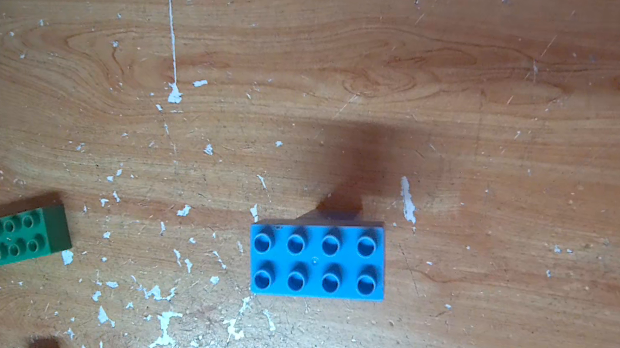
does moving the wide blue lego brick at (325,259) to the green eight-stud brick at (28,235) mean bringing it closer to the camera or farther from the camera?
farther

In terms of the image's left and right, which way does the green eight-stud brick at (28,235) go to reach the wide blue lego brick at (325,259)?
right

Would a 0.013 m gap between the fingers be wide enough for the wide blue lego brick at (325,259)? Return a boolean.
false

